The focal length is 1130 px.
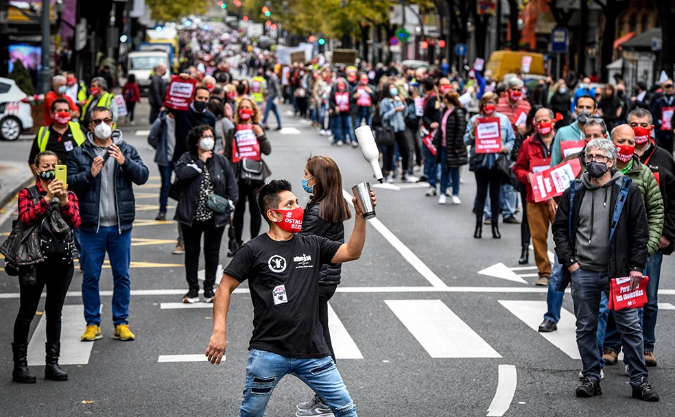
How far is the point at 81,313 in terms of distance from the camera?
34.9 ft

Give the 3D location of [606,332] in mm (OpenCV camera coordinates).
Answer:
(2149, 991, 9016)

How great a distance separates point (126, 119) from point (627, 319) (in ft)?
95.6

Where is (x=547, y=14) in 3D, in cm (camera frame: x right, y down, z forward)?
(1031, -954, 5528)

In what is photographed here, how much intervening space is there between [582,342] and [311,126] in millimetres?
28868

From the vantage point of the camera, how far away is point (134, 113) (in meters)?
40.8

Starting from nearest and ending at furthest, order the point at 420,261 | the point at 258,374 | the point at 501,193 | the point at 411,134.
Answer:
the point at 258,374 → the point at 420,261 → the point at 501,193 → the point at 411,134

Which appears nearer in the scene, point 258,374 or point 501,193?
point 258,374

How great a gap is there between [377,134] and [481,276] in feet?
27.1

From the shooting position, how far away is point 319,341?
604cm

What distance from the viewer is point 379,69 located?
4403 cm

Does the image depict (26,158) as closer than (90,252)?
No

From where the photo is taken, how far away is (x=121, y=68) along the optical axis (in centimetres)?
6950

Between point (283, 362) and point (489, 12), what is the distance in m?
50.0

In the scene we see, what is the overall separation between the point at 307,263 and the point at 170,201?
1303cm

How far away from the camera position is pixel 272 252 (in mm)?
5992

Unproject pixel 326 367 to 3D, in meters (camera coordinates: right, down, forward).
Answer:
(-0.06, 0.85, 6.02)

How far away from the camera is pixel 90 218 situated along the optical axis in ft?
30.7

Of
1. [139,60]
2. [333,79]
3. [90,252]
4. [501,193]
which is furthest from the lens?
[139,60]

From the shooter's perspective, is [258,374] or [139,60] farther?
[139,60]

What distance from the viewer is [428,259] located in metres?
13.7

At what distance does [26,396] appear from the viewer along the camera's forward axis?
7.93 m

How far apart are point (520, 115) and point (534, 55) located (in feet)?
100
